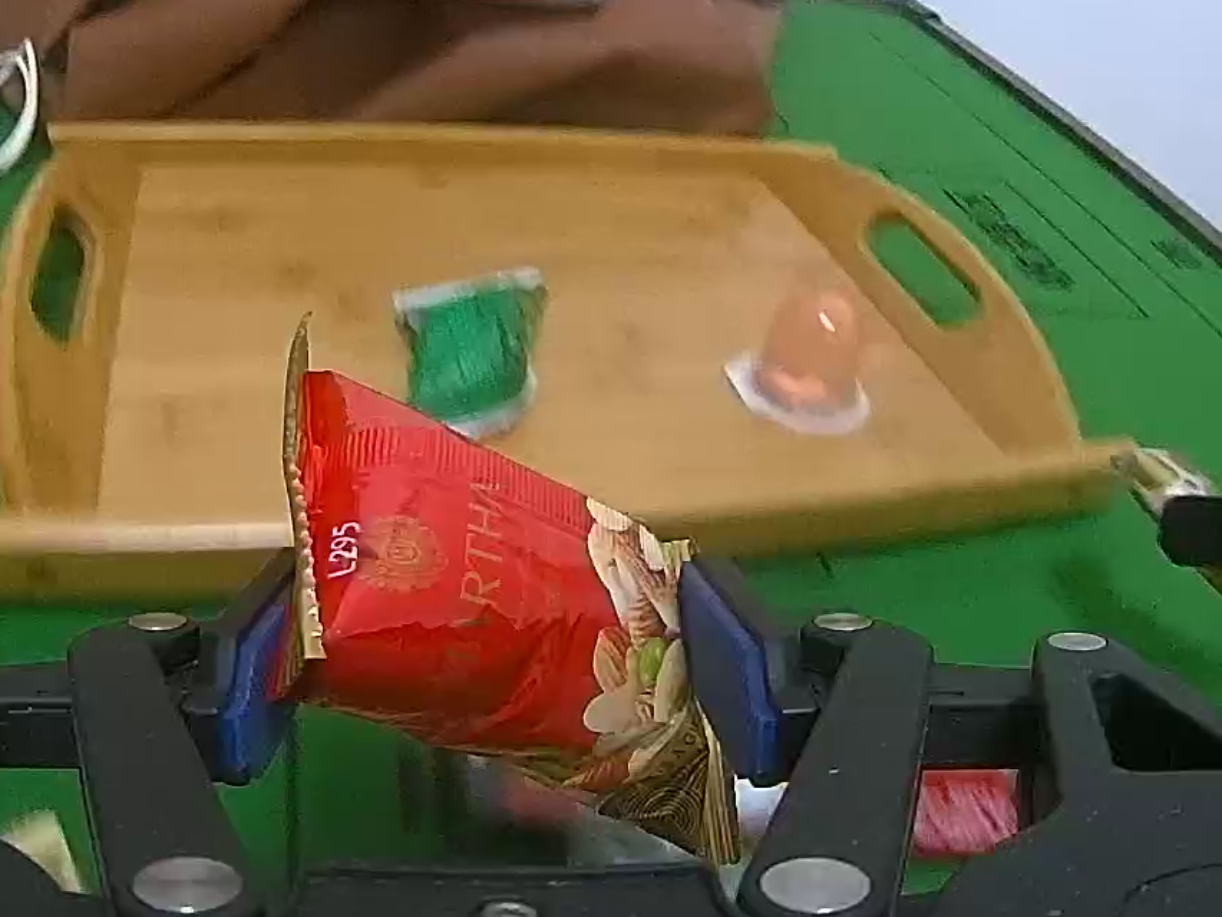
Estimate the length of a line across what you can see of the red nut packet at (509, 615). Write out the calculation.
Real size ≈ 3.8 cm
Opposite edges: (458, 749), (559, 485)
Size in pixels = √((559 − 458)² + (749 − 485)²) = 283 px
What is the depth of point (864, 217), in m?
0.461
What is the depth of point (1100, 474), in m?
0.324
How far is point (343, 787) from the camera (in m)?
0.226
